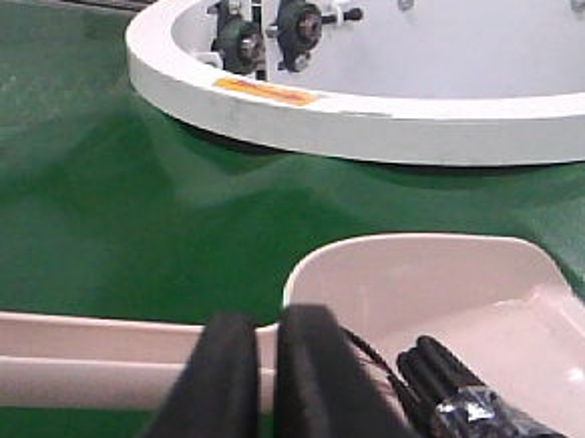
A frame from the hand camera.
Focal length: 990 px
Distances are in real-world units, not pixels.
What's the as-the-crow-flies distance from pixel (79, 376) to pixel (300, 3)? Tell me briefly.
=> I get 83.0 centimeters.
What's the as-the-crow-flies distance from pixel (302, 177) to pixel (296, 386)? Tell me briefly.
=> I get 52.4 centimeters.
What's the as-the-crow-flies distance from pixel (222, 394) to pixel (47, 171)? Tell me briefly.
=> I get 57.7 centimeters.
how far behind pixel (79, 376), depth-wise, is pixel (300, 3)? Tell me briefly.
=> Around 77.7 centimeters, I think.
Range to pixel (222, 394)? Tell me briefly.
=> Pixel (222, 394) sits about 10.3 centimeters away.
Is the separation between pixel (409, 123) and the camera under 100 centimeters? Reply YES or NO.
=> YES.
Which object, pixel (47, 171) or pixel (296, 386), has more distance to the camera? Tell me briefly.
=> My answer is pixel (47, 171).
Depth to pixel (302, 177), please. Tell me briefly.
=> Roughly 62.9 centimeters.
